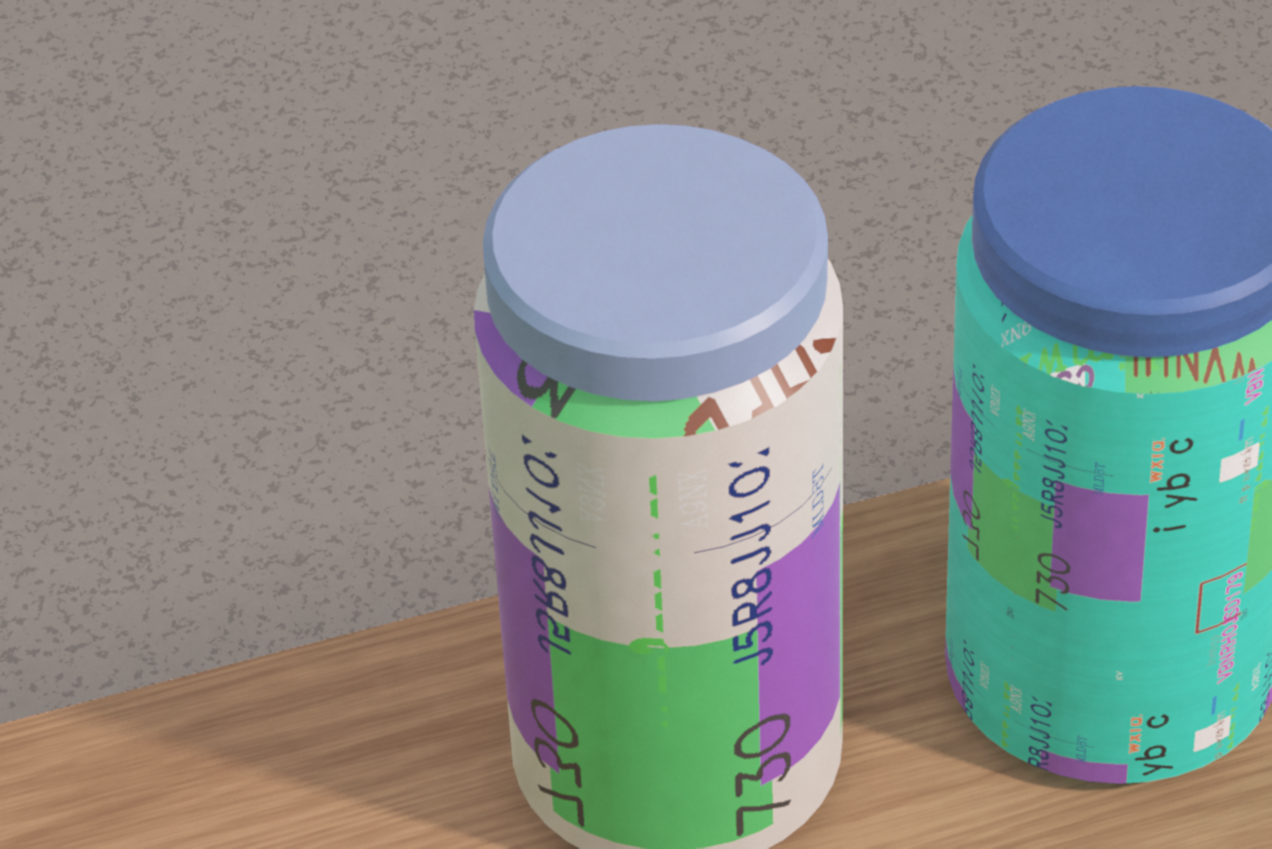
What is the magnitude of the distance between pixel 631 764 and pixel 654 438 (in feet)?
0.31

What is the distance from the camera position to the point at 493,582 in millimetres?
2152

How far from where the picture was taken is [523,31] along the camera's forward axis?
247.9 centimetres

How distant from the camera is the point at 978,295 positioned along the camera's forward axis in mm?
787

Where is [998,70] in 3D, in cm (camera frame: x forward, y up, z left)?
(243.7, 21.5, -22.0)

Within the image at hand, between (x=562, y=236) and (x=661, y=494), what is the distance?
0.171 feet

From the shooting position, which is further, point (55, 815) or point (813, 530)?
point (55, 815)

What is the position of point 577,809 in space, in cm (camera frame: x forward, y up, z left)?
(83.5, -8.0, 1.2)

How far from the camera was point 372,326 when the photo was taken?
7.534 ft

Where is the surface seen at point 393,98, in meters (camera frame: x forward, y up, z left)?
(2.438, 0.198, 0.147)

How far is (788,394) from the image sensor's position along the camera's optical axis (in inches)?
29.72

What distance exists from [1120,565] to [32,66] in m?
1.75

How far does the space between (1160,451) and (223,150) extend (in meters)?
1.68

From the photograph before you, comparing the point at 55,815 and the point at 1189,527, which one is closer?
the point at 1189,527

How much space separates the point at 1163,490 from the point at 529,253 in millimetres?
136

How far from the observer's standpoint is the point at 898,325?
7.485 ft

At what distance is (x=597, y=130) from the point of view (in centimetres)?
241.1

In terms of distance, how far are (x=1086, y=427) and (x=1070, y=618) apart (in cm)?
5.5

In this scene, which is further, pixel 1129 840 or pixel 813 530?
pixel 1129 840

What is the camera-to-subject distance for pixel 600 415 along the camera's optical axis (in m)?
0.75

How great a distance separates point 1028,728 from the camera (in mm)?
848
